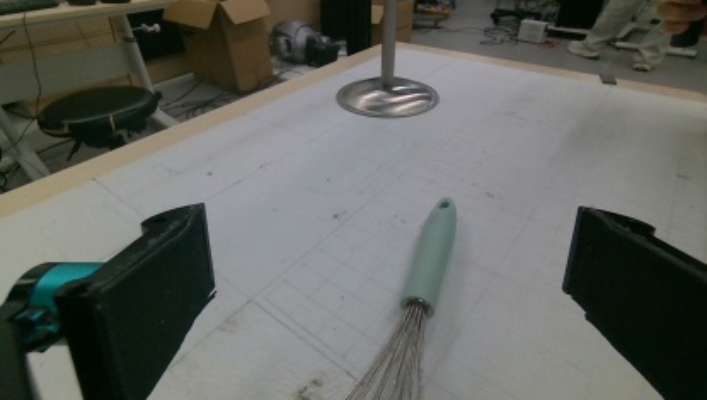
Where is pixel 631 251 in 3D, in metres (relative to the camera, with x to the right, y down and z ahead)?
(0.055, 0.010, 0.073)

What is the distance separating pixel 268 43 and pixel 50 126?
1494mm

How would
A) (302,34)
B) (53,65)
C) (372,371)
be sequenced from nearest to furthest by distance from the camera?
1. (372,371)
2. (53,65)
3. (302,34)

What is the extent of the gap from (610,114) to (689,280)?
0.532m

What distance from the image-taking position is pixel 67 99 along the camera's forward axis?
44.32 inches

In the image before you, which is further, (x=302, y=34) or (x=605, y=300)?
(x=302, y=34)

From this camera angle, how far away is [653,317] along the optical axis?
2.67 inches

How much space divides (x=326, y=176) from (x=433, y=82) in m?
0.311

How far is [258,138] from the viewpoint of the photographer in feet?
1.489

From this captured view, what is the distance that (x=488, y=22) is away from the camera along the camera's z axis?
3399 millimetres

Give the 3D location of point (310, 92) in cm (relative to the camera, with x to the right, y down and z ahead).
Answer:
(-6.6, -16.6, 57.2)

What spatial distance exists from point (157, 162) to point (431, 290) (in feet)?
1.116

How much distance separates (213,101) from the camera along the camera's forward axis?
2.189 m

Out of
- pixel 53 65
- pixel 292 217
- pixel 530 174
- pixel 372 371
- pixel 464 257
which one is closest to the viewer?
pixel 372 371

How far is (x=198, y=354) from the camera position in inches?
8.96

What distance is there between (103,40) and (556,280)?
216.6cm

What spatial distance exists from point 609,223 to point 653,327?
0.86 inches

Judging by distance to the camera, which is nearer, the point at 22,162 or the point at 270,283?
the point at 270,283

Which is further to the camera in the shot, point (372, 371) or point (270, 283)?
point (270, 283)

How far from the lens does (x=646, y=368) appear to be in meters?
0.070

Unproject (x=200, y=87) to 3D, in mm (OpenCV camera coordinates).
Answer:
(-992, -727, 2374)

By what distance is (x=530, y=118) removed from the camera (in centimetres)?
48.5

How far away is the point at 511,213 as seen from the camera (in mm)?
330
